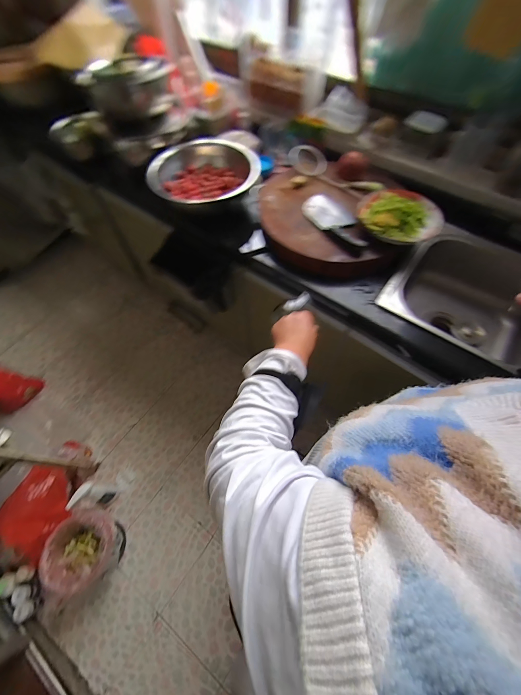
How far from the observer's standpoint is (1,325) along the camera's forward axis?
1433 mm

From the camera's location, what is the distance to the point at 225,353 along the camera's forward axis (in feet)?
4.927

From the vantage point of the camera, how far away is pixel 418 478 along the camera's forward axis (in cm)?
16.1

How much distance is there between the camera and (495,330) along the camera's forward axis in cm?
84.7

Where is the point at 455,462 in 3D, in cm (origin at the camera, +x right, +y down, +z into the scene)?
(11.6, 6.9, 17.0)

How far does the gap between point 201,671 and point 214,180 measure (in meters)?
1.581

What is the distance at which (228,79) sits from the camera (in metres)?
0.868

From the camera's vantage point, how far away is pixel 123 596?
40.35 inches

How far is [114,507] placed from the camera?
1.137 m

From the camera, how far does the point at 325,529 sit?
0.155 metres

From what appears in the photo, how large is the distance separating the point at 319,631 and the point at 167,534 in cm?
124.3

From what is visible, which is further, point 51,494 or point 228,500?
point 51,494

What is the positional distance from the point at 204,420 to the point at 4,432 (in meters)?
0.689

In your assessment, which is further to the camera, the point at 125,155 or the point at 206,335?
the point at 206,335

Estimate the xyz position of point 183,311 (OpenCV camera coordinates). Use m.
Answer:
(-0.390, -0.184, 1.438)

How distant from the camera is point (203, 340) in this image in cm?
149.0

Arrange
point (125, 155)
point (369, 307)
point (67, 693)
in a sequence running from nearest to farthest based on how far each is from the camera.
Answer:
point (369, 307), point (125, 155), point (67, 693)

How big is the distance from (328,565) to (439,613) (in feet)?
0.153

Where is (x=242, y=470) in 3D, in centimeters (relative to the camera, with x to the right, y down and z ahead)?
(-1.7, 11.5, 26.5)

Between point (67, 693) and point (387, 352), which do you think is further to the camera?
point (67, 693)

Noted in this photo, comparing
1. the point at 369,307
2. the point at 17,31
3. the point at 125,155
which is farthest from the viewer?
the point at 17,31

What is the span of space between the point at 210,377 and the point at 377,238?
967 millimetres

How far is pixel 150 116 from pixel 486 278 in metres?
1.060
